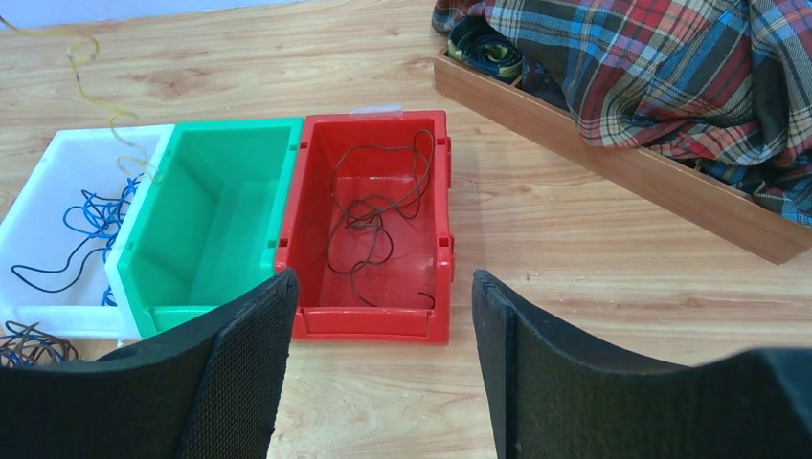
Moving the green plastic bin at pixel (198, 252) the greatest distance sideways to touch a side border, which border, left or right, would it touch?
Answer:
right
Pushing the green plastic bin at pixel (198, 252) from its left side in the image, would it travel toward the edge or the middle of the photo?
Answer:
the middle
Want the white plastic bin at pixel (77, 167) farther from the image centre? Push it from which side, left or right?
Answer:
right
